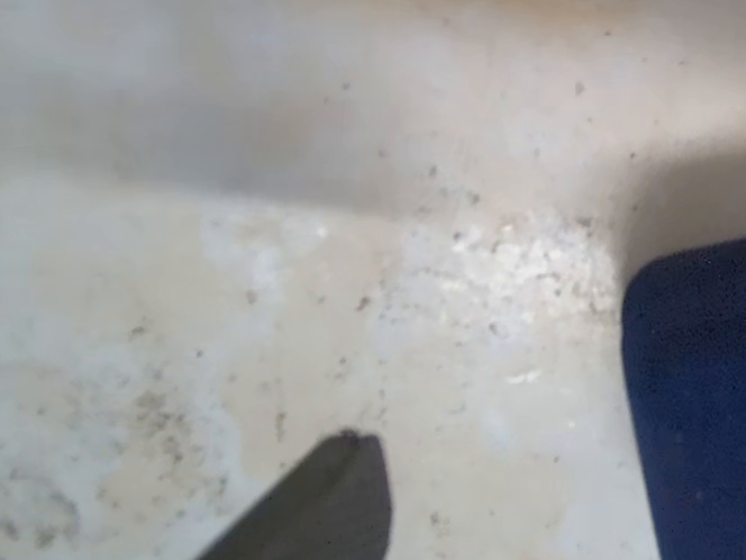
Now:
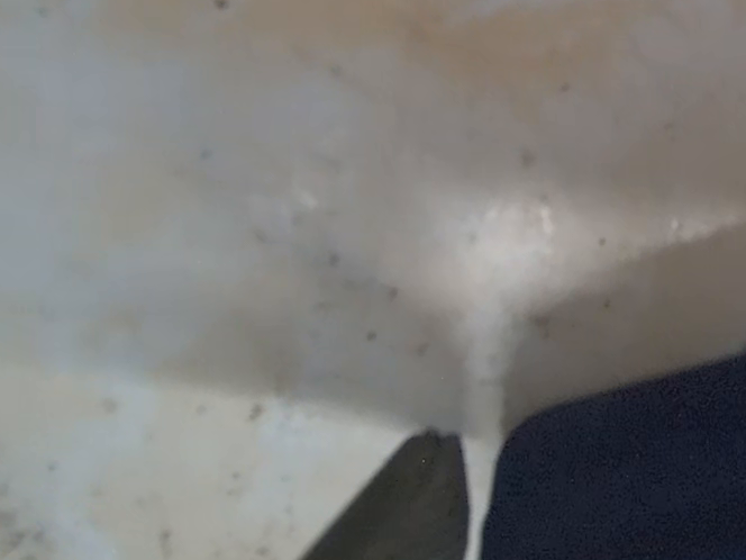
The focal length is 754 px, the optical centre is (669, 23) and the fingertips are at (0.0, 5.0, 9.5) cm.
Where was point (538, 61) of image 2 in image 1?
[589, 13]
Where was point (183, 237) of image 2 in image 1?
[324, 151]
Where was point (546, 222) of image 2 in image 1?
[592, 140]
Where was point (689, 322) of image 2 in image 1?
[697, 220]
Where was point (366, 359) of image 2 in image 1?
[452, 255]
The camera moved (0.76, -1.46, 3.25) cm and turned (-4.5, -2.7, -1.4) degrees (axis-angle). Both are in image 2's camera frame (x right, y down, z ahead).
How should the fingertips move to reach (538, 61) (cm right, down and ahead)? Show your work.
Match in image 1: (589, 13)
Lens distortion: small
With the camera's turn undone = (589, 13) rotated by (4.5, 2.7, 1.4) degrees = (626, -48)
Parallax in y = -48 - 61 = -109 px
Pixels from centre = -48 - 23 = -71 px
Depth = (focal length · move down - pixels from centre · move ahead) / parallax = (754 · (-1.46) - (-71) · 3.25) / (-109) = (-1100.84 - (-230.75)) / (-109) = -870.09 / (-109) = 8.0 cm
Right of the camera = (x - centre x) · depth / focal length = (538 - 669) · 8.0 / 754 = -1.4 cm
Down from the camera = (y - centre y) · depth / focal length = (61 - 23) · 8.0 / 754 = 0.4 cm
Offset = (right, down, depth) - fingertips = (-1.4, 0.4, 8.0) - (0.0, 5.0, 9.5) = (-1.4, -4.6, -1.5) cm
Would the fingertips close on that exact spot? no
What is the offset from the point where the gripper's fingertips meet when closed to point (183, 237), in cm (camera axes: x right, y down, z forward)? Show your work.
Match in image 1: (324, 151)
Lens distortion: small
With the camera's turn undone = (324, 151) rotated by (4.5, 2.7, 1.4) degrees = (367, 81)
Parallax in x = 367 - 183 = 184 px
Pixels from centre = 367 - 669 = -302 px
Depth = (focal length · move right - pixels from centre · move ahead) / parallax = (754 · 0.76 - (-302) · 3.25) / 184 = (573.04 - (-981.5)) / 184 = 1554.54 / 184 = 8.4 cm
Right of the camera ≈ -5.4 cm
Down from the camera ≈ 2.2 cm
Offset = (right, down, depth) - fingertips = (-5.4, 2.2, 8.4) - (0.0, 5.0, 9.5) = (-5.4, -2.8, -1.1) cm
Would the fingertips close on that exact spot? no
